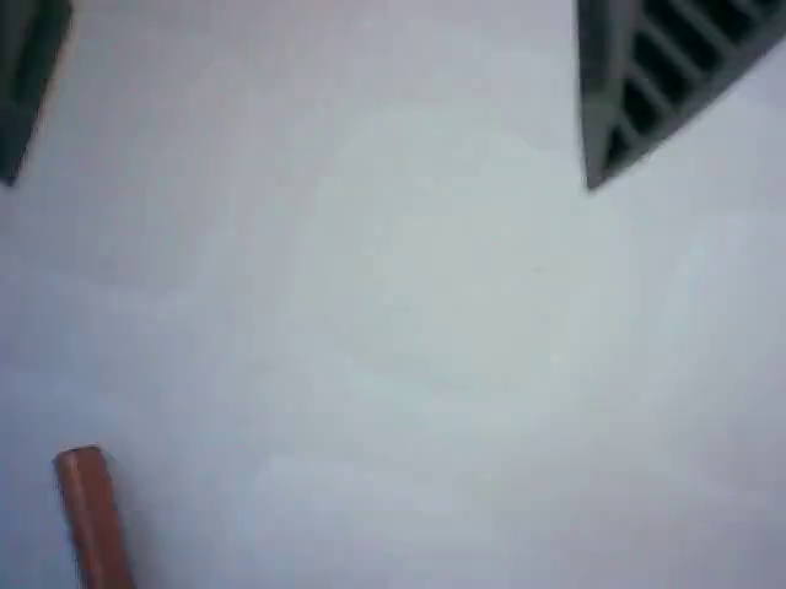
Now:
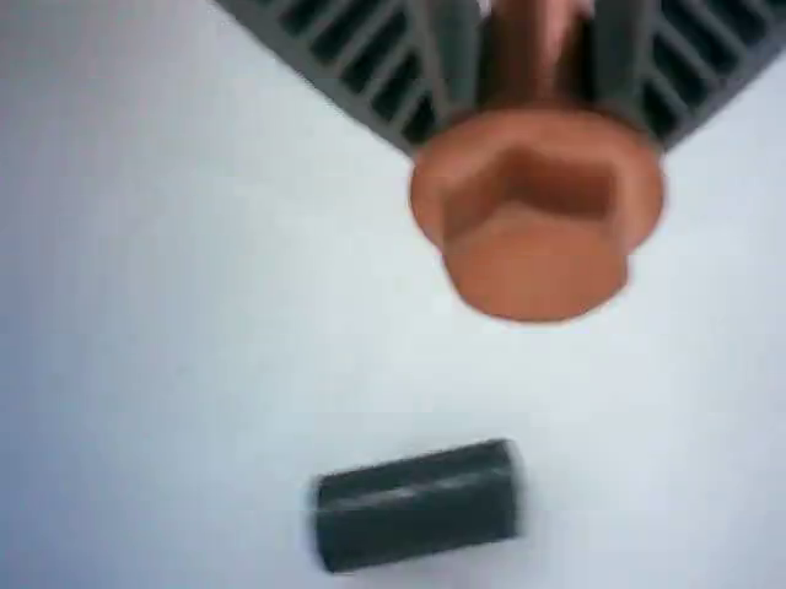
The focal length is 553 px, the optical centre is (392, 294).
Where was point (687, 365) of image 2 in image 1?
[771, 285]
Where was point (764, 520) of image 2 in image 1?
out of view
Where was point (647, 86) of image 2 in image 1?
on the gripper
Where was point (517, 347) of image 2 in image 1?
[590, 273]
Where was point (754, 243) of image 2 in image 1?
out of view
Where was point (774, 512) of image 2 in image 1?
out of view
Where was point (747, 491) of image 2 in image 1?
out of view
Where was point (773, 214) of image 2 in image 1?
out of view
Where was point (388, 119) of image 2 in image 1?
moved
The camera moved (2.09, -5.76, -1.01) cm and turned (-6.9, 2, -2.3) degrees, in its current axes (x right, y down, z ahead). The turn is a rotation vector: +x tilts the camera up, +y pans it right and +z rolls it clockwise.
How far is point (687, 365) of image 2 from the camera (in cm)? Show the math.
Match in image 1: (771, 285)
Lens distortion: small
Corrected for the turn = (771, 285) rotated by (6.9, -2, 2.3) degrees = (747, 234)
Shift in y = 234 − 365 = -131 px
Pixels from centre = 234 − 294 = -60 px
Depth = (focal length × move down − pixels from centre × move ahead) ÷ shift = (553 × (-5.76) − (-60) × (-1.01)) ÷ (-131) = (-3185.28 − 60.6) ÷ (-131) = -3245.88 ÷ (-131) = 24.8 cm
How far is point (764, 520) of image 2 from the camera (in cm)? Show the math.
Match in image 1: out of view, so can't triangulate
Estimated depth ≈ 26.2 cm
